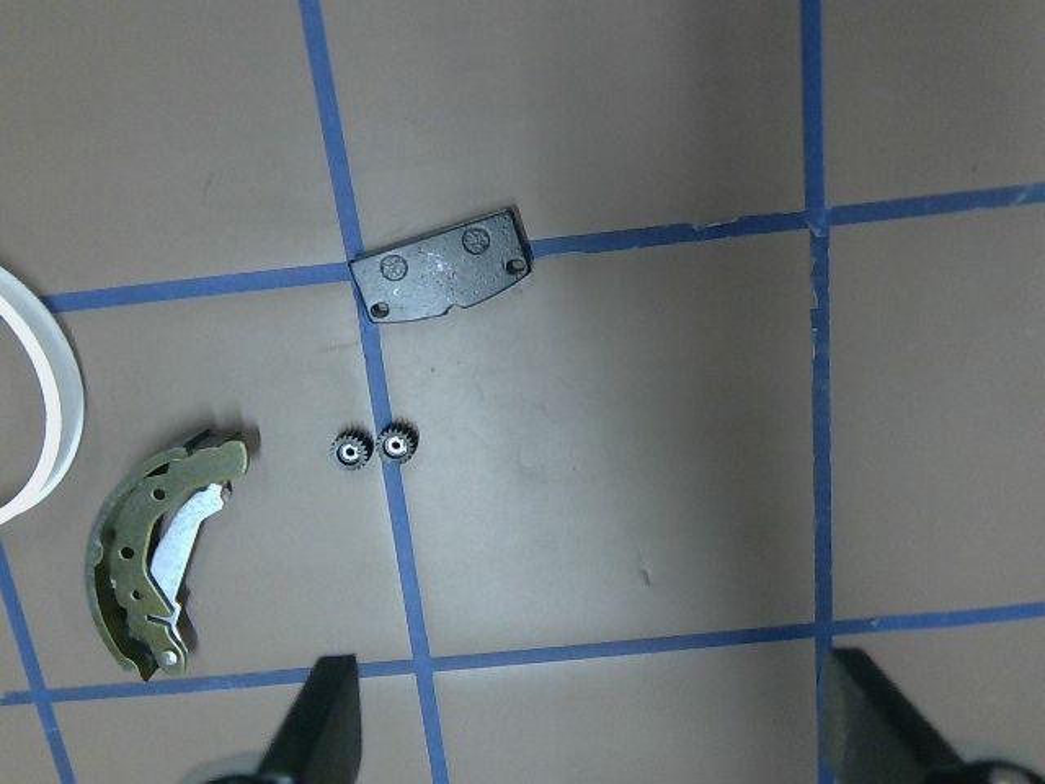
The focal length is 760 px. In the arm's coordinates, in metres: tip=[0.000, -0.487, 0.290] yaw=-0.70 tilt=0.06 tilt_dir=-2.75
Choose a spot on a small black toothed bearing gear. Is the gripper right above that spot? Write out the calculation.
Small black toothed bearing gear: at (353, 448)
Spot straight below the gripper: (566, 418)
Gap right in the image ~ -0.118 m
Gap up in the image ~ -0.014 m
Image right, in the arm's axes = (cos(yaw), sin(yaw)) = (cos(-0.70), sin(-0.70)) = (0.765, -0.644)
Image up, in the arm's axes = (-sin(yaw), cos(yaw)) = (0.644, 0.765)
Move = gap right * image right + gap up * image up = -0.118 * (0.765, -0.644) + (-0.014) * (0.644, 0.765) = (-0.099, 0.065) m
Target = tip + move = (0.000, -0.487) + (-0.099, 0.065) = (-0.099, -0.422) m
Distance to move = sqrt((-0.099)**2 + 0.065**2) = 0.118 m
Lined up (within 0.02 m)? 0.118 >= 0.02, so no
